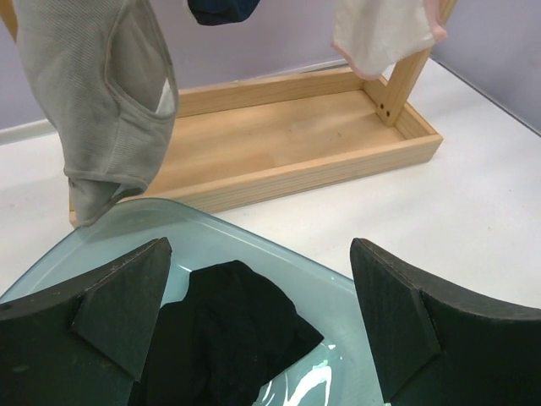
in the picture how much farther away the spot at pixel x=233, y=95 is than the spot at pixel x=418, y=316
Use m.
0.517 metres
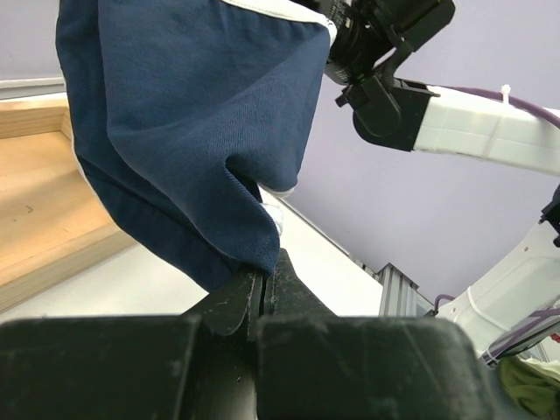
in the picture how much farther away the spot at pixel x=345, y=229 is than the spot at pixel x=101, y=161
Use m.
0.650 metres
